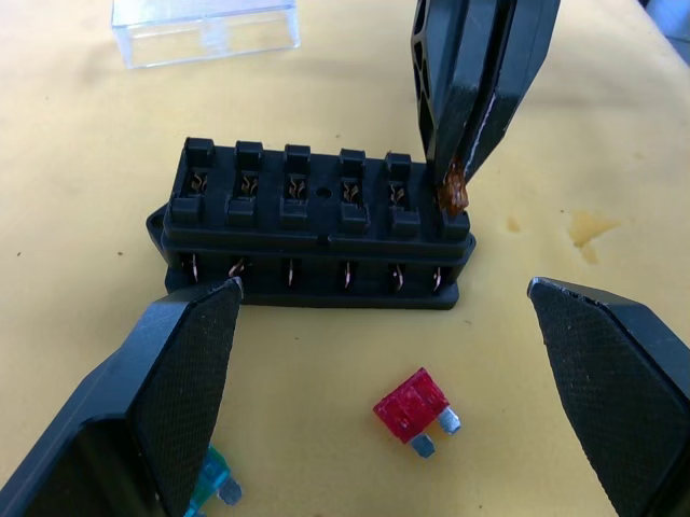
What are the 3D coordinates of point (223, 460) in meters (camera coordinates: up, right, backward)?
(-0.054, -0.031, -0.111)

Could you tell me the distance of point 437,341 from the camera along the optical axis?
14.0cm

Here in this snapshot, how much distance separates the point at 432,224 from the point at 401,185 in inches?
0.71

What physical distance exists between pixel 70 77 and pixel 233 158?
13.9 cm

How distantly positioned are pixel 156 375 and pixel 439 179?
10.4cm

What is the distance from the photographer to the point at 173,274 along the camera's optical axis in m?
0.139

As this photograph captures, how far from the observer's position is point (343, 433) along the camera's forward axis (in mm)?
121

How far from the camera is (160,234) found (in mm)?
148

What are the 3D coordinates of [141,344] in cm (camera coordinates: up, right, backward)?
(-1.4, -3.1, -6.7)

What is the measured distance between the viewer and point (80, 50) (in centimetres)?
23.3

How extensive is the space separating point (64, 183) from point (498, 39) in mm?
172

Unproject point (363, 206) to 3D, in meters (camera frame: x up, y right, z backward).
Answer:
(0.016, 0.007, -0.137)

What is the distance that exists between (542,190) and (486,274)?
0.175ft

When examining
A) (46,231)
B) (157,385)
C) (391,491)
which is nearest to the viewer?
(157,385)

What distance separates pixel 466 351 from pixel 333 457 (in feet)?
0.172

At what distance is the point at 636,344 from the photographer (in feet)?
0.221

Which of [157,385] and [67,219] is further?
[67,219]

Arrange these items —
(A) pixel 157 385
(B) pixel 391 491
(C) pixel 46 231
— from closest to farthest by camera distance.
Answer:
(A) pixel 157 385 < (B) pixel 391 491 < (C) pixel 46 231

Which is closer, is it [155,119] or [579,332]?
[579,332]

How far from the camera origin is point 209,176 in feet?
0.471

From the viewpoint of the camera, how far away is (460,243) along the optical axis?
0.132 meters

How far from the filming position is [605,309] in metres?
0.076

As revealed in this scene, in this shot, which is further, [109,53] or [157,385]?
[109,53]
